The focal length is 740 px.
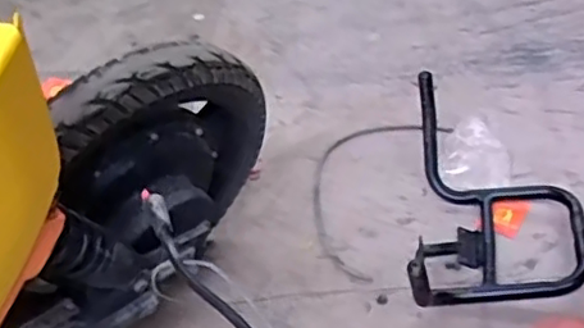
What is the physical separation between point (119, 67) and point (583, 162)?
67.7 cm

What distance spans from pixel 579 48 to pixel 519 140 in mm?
271

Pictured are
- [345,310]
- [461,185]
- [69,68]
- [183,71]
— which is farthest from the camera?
[69,68]

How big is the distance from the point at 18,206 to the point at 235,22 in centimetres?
99.3

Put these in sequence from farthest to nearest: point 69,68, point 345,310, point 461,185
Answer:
1. point 69,68
2. point 461,185
3. point 345,310

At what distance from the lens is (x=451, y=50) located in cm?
125.8

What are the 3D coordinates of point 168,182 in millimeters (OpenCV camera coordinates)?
(-125, 19, 754)

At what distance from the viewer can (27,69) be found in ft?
1.381

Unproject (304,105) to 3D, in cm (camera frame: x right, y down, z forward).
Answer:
(1.9, -9.3, 118.3)

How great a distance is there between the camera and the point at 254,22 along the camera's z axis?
140.3cm

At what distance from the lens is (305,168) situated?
106.8 cm

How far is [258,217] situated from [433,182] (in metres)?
0.242

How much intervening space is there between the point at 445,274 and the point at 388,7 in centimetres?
63.1

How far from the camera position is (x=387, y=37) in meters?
1.307

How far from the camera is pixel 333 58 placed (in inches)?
50.06

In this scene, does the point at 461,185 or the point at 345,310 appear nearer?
the point at 345,310

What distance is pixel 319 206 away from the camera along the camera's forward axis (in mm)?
1011

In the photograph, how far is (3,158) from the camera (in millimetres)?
436

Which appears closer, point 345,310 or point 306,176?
point 345,310

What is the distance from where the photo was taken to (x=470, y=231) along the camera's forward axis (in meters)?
0.951

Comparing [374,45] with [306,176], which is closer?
[306,176]

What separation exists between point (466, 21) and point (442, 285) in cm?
58.9

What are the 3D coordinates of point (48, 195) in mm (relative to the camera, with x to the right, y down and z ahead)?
(-158, 20, 482)
